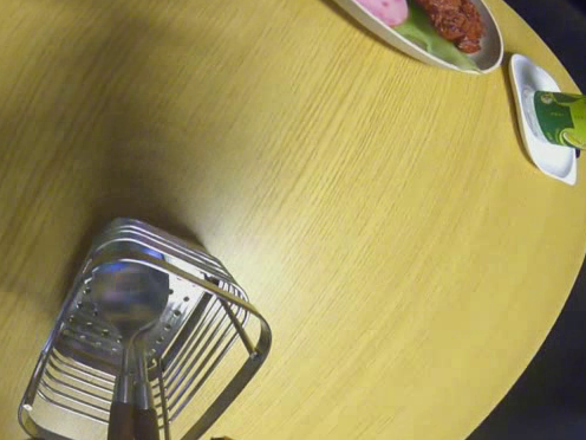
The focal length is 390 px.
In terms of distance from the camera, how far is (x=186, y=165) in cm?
21.0

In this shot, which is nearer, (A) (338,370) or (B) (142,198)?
(B) (142,198)

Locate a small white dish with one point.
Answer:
(553, 160)

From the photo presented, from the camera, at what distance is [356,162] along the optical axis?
24.7 centimetres

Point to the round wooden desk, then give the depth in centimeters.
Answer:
(225, 153), 21.7 centimeters

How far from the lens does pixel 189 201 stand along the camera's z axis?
0.21m

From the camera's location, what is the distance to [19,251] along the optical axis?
0.18 meters

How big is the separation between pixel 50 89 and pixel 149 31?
0.07m

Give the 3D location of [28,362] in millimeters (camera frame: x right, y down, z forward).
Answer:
(-159, 99, 181)

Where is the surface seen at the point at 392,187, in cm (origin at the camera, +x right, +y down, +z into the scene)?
(6.9, -2.7, 26.0)

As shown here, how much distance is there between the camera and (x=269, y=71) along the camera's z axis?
0.726 feet

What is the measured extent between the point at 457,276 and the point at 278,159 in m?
0.18

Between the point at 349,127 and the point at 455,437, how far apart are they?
0.36 m

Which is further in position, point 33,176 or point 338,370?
point 338,370

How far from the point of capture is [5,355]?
0.572ft

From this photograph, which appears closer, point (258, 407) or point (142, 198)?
point (142, 198)

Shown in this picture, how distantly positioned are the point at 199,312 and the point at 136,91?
5.93 inches

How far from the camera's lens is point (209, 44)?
0.677 ft

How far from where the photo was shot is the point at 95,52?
183mm
